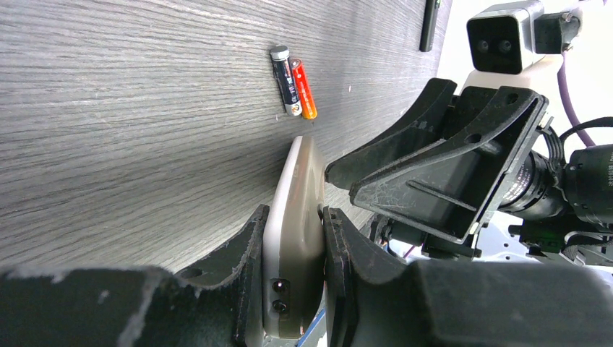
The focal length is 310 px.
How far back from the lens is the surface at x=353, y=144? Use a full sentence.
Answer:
The camera's distance to the surface at x=353, y=144 comes out to 12.9in.
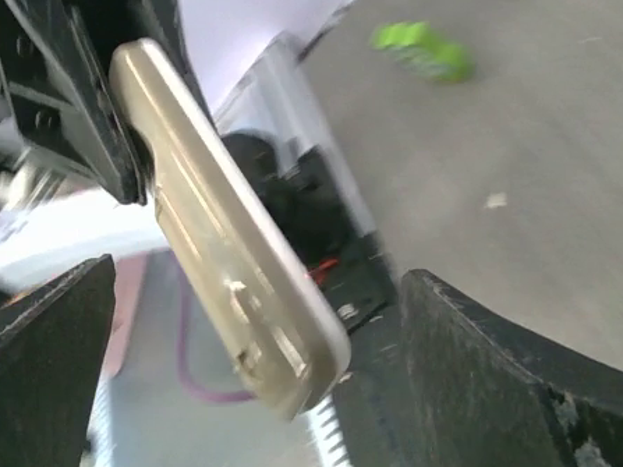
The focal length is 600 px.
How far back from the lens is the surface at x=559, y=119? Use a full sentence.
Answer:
The camera's distance to the surface at x=559, y=119 comes out to 16.7in.
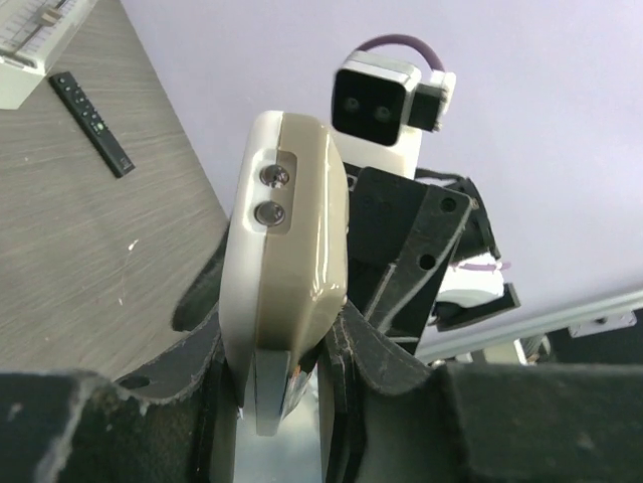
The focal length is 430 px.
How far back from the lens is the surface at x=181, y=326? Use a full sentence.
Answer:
The camera's distance to the surface at x=181, y=326 comes out to 6.7in.
